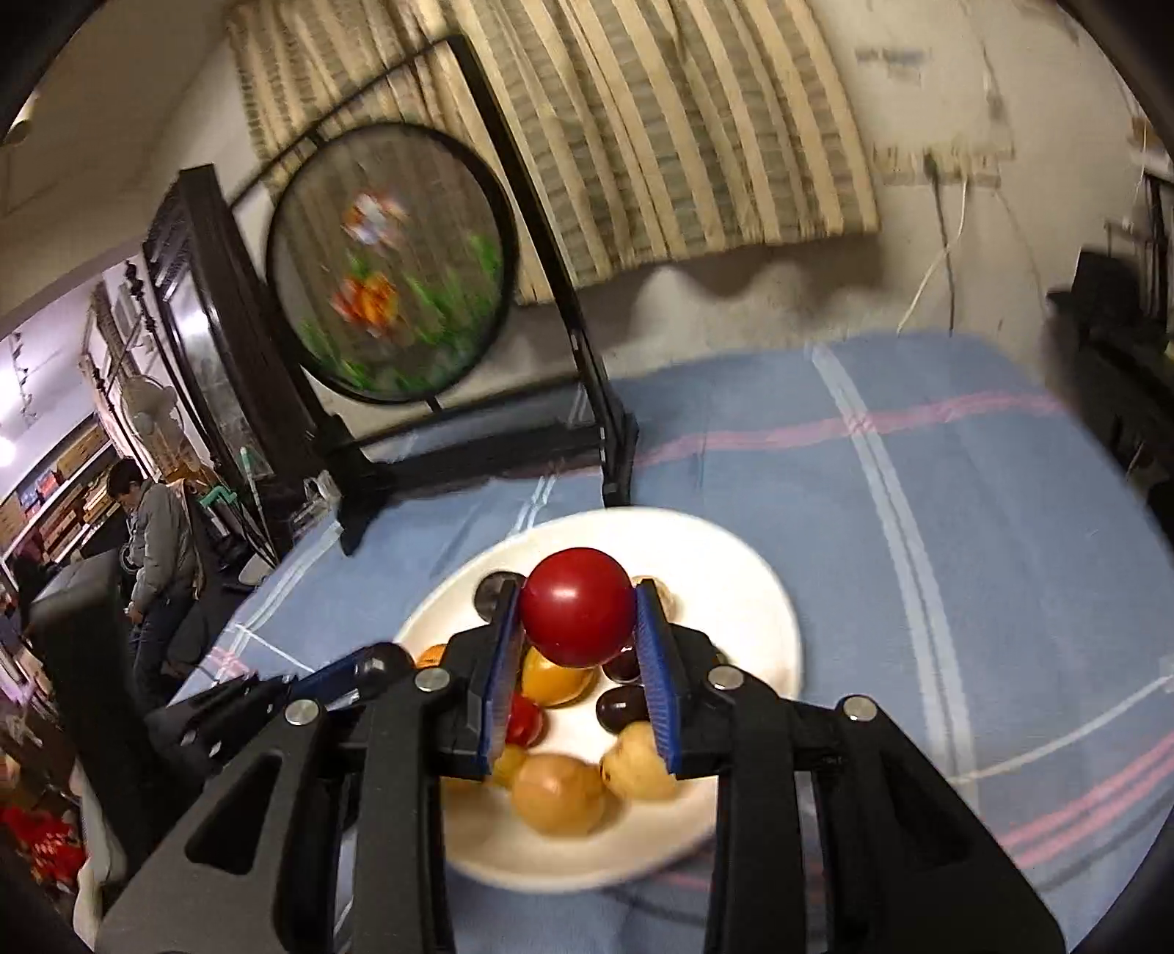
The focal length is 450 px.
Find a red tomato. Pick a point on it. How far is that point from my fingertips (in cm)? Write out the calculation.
Where the fingertips would meet: pixel (585, 603), depth: about 12.9 cm
Red tomato: pixel (577, 604), depth: about 10.7 cm
Forward = object depth - fingertip depth = 10.7 - 12.9 = -2.2 cm
Right of the fingertips: about -0.2 cm
Down from the fingertips: about -0.6 cm
Distance = sqrt(forward^2 + right^2 + down^2) = sqrt((-2.2)^2 + (-0.2)^2 + (-0.6)^2) = 2.3 cm
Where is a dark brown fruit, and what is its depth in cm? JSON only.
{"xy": [621, 671], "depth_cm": 22.6}
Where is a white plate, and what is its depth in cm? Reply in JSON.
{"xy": [727, 591], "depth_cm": 24.9}
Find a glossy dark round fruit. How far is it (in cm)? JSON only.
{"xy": [621, 707], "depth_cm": 20.0}
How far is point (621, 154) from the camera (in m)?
0.753
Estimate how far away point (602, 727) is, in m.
0.206
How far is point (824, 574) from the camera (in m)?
0.241
